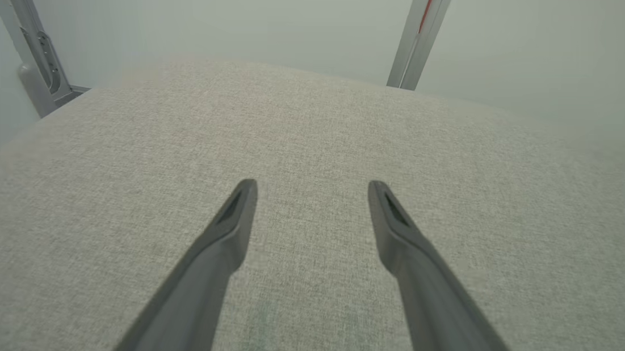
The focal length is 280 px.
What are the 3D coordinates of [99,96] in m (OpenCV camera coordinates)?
(-0.245, -0.092, 0.303)

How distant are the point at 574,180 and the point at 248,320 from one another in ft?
1.063

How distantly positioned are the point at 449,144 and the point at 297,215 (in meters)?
0.187

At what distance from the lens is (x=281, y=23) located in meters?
0.654

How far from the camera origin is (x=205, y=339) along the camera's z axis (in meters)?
0.066

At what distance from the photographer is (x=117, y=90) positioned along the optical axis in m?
0.313

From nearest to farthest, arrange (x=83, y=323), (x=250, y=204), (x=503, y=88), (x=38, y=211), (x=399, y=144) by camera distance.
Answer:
(x=250, y=204), (x=83, y=323), (x=38, y=211), (x=399, y=144), (x=503, y=88)

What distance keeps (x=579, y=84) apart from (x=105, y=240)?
2.998 ft

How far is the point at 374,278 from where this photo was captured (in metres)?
0.170

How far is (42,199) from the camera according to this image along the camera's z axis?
18.3 cm

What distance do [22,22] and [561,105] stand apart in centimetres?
139.0

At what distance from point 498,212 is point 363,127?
0.466ft

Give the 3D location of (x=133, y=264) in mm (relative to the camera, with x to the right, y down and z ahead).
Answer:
(-105, 52, 158)

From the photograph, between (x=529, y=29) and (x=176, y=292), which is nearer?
(x=176, y=292)

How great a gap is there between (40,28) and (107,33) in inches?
8.13

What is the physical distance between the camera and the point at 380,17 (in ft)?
2.013

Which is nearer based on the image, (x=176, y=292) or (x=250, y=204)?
(x=176, y=292)

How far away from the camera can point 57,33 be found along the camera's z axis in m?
0.738

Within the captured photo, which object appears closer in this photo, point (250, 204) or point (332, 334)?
point (250, 204)

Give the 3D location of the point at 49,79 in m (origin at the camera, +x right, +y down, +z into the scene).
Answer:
(-0.786, -0.289, 0.768)

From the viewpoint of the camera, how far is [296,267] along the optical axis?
0.169 metres

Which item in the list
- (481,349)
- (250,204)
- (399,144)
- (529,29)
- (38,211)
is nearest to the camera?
(481,349)

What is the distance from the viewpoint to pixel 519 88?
0.658 m
